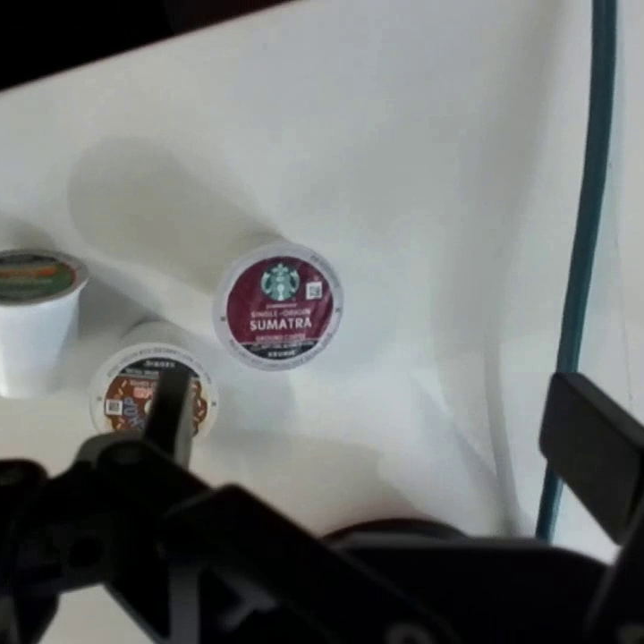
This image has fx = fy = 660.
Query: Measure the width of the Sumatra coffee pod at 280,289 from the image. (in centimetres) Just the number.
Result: 5.0
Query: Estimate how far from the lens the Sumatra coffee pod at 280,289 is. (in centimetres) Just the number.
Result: 25.3
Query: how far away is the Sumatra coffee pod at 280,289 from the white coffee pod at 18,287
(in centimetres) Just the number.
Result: 9.9
